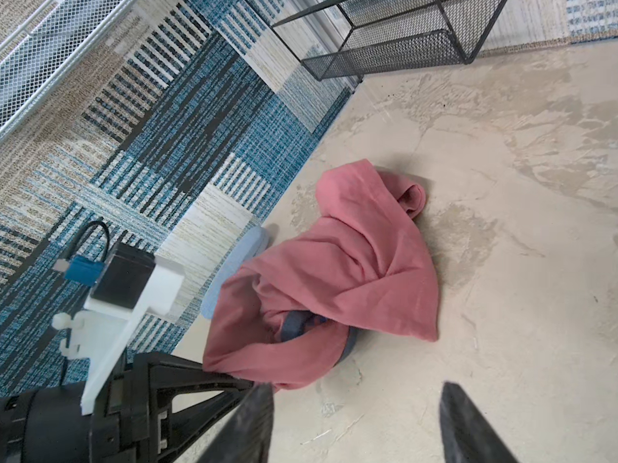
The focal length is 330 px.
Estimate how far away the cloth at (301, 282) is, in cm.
30.6
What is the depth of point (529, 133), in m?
0.353
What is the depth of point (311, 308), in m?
0.274
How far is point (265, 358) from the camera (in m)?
0.263
